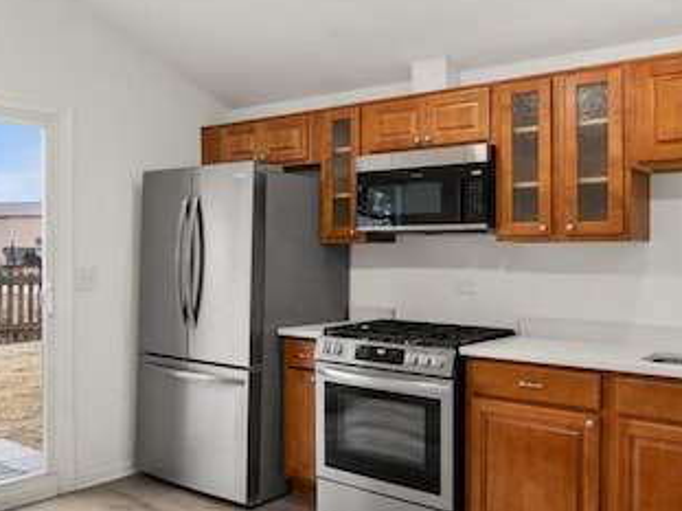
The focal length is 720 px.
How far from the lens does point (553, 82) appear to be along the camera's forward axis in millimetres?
3320

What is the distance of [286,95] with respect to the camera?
4644mm

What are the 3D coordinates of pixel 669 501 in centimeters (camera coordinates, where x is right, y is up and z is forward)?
(124, -92, 273)

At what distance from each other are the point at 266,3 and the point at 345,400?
2112mm

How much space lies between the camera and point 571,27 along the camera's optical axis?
133 inches

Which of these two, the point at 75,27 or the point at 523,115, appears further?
the point at 75,27

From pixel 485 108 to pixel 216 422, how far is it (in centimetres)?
218

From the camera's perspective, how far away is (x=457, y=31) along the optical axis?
362cm

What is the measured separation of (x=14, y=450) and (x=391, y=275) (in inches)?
92.9

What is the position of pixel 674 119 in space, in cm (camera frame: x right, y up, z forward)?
(139, 57, 299)

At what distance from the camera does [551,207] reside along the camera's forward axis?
3.35 meters

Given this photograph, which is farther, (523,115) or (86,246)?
(86,246)

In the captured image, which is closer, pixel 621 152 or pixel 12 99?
pixel 621 152

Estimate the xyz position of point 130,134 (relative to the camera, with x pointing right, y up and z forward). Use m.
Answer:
(-1.29, 0.74, 4.38)

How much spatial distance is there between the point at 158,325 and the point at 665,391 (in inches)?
108

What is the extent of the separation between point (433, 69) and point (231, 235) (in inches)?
55.4

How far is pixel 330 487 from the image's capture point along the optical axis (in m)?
3.63

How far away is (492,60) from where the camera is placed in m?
3.77

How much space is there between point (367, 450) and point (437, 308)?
3.22 ft

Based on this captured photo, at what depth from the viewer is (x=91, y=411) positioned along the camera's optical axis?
4.16m

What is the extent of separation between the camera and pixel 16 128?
3.93 meters
